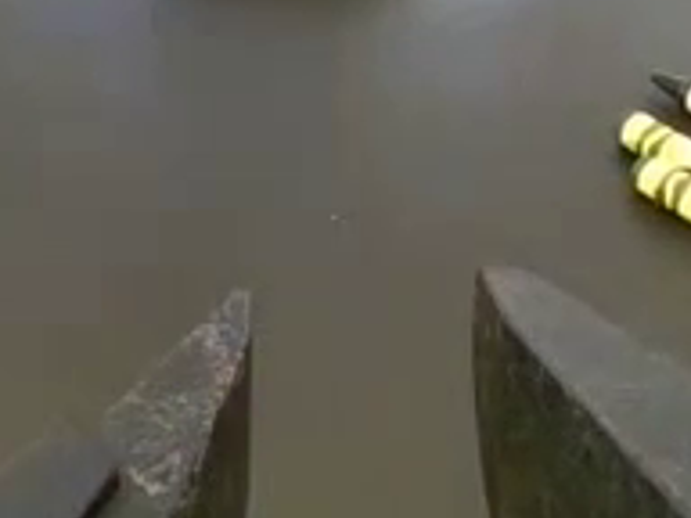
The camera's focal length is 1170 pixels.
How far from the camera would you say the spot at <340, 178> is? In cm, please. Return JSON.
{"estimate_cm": 28.8}
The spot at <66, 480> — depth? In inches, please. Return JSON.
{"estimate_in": 2.6}
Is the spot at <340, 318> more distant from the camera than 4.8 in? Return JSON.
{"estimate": true}
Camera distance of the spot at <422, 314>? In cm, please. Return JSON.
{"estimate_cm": 25.4}
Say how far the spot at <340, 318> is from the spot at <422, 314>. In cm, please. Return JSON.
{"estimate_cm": 1.8}
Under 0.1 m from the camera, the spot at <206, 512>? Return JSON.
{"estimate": true}
